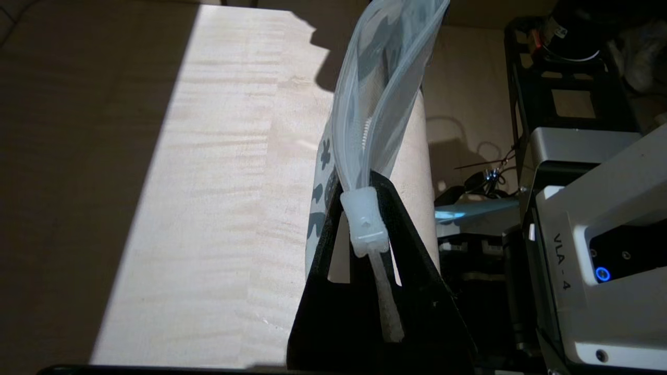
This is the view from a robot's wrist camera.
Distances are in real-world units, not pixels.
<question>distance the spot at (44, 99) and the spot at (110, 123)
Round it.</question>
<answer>~2 in</answer>
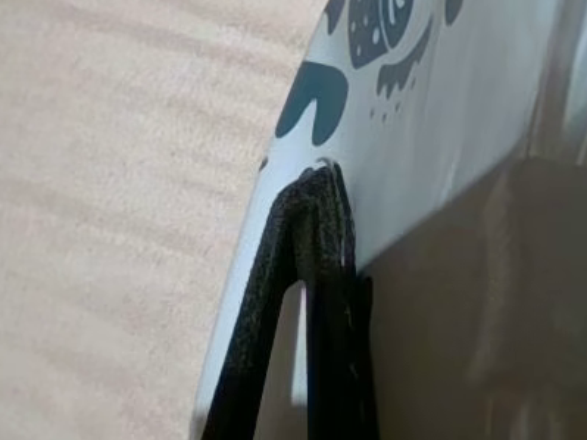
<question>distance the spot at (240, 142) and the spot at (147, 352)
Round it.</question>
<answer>~2 in</answer>
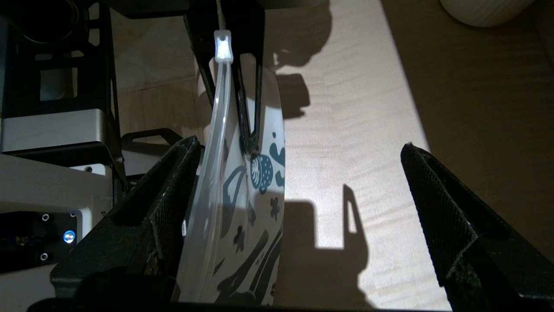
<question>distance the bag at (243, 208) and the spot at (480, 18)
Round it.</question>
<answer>~12 in</answer>
